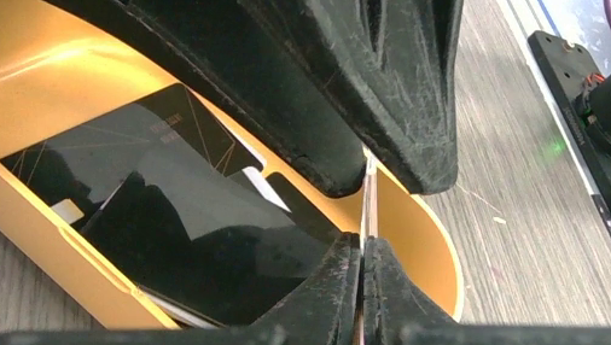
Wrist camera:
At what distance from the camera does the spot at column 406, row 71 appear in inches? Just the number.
4.3
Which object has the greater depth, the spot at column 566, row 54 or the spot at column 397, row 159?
spot at column 566, row 54
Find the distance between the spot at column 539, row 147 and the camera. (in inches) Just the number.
13.2
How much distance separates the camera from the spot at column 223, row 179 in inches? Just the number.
8.3
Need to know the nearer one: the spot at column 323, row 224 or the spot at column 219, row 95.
spot at column 219, row 95
